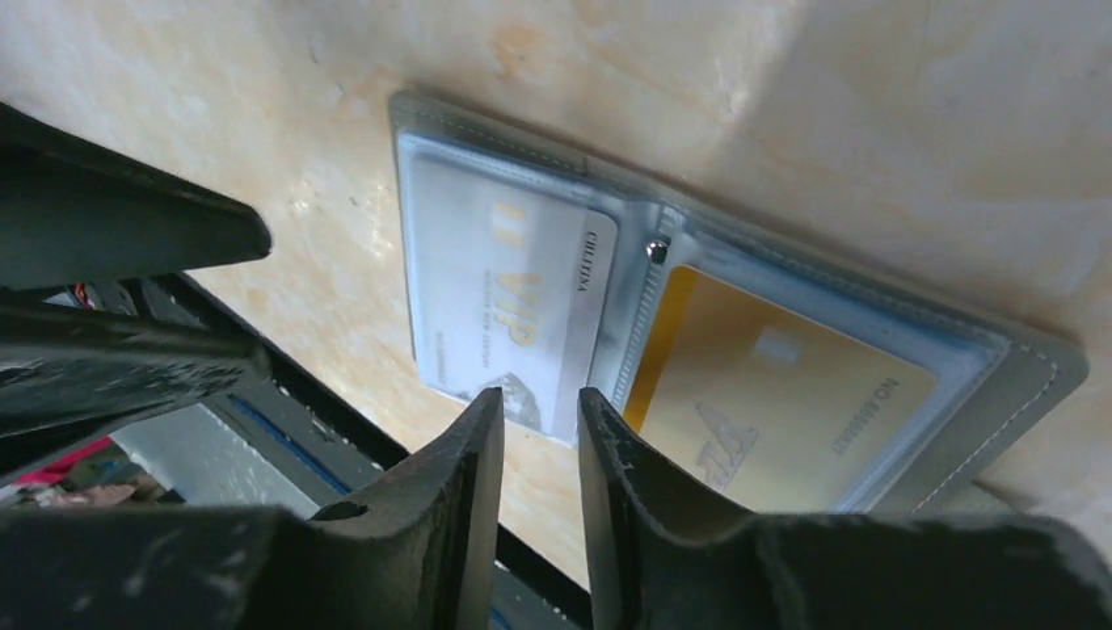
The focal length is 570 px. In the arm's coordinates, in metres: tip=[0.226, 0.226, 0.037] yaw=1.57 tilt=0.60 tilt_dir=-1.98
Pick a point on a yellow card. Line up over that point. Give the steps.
Yellow card: pixel (770, 400)
Where the gripper would land: (570, 365)
Offset right in the picture: about 0.053 m
Offset up in the picture: about 0.015 m, after correcting for the viewing angle (in raw pixels, the point is below the landing spot)
Picture right, in the arm's axes = (cos(yaw), sin(yaw)) = (cos(1.57), sin(1.57)) = (0.001, 1.000)
Picture up, in the arm's axes = (-sin(yaw), cos(yaw)) = (-1.000, 0.001)
Move = offset right * picture right + offset up * picture up = 0.053 * (0.001, 1.000) + 0.015 * (-1.000, 0.001) = (-0.015, 0.053) m
Target = tip + move = (0.226, 0.226) + (-0.015, 0.053) = (0.211, 0.279) m
Length of the move = sqrt((-0.015)^2 + 0.053^2) = 0.055 m
Lined up before the move (within 0.02 m)? 0.055 >= 0.02, so no
